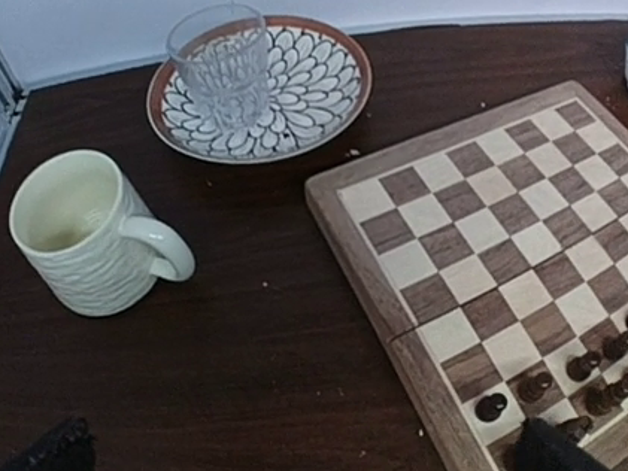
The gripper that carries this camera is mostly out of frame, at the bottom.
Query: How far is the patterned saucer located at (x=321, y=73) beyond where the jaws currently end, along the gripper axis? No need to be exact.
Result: 17 inches
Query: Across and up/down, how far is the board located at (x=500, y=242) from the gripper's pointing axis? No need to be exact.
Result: 5 inches to the right; 3 inches down
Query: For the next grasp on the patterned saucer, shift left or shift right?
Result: right
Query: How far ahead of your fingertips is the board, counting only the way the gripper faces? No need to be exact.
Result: 9 inches
